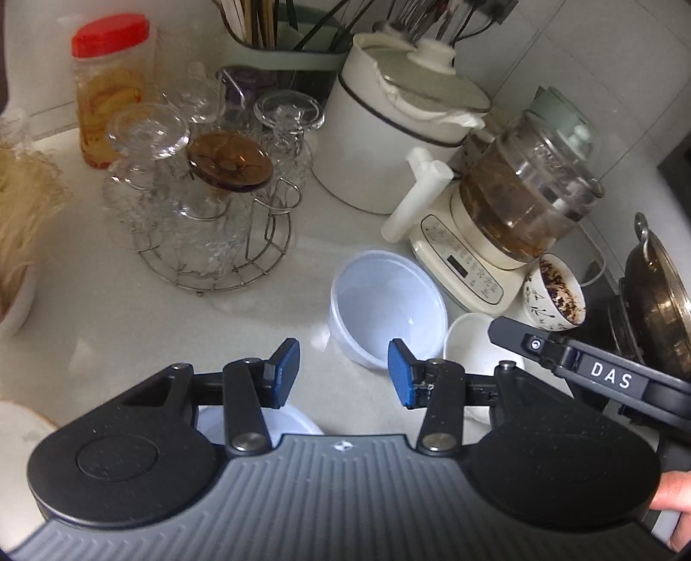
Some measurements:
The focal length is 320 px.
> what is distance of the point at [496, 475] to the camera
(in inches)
1.8 in.
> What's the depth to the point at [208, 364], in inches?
9.6 in.
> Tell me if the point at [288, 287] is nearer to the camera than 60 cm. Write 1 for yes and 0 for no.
1
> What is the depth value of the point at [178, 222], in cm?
20.6 cm.
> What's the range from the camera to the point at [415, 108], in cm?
27.7 cm.
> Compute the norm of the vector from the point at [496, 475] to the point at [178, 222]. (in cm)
22.8 cm.
